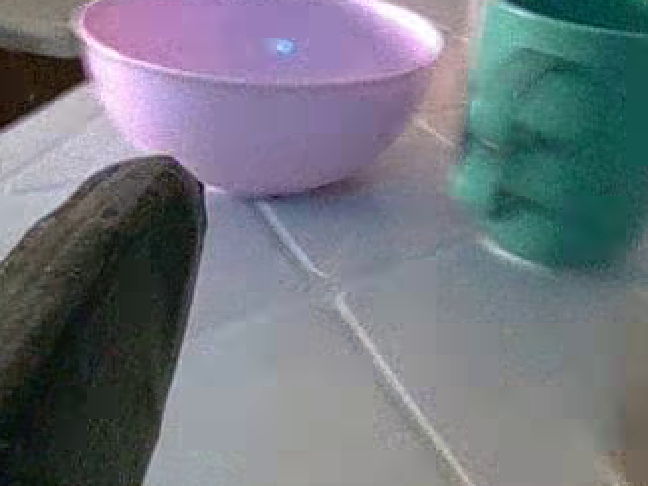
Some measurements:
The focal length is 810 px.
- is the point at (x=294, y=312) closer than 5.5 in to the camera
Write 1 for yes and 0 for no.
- 0
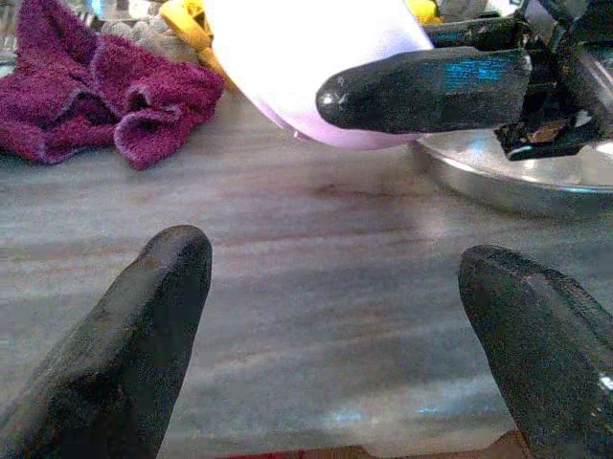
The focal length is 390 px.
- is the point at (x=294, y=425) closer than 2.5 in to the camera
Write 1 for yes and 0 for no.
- 0
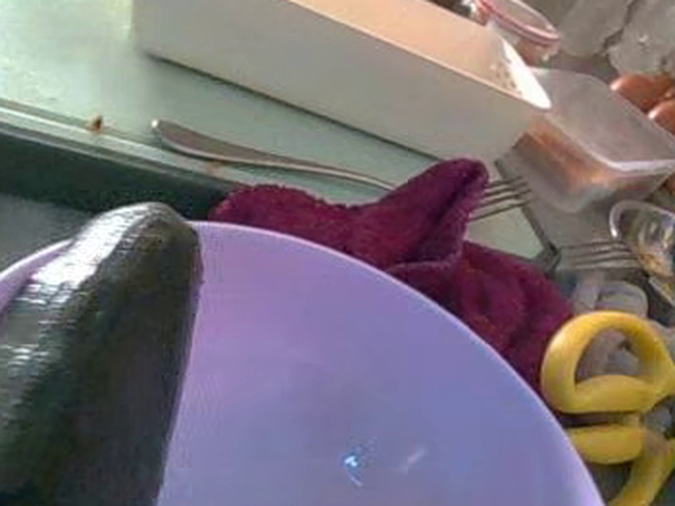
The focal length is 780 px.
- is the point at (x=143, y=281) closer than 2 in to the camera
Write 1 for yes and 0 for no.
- 0
